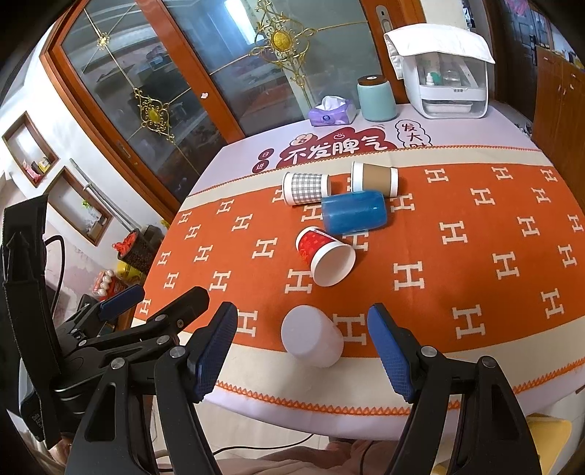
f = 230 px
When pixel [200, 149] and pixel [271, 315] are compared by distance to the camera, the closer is pixel [271, 315].
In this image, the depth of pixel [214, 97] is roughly twenty-seven inches.
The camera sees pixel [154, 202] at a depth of forty-eight inches.
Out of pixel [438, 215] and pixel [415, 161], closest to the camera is pixel [438, 215].
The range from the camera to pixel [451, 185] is fourteen inches.
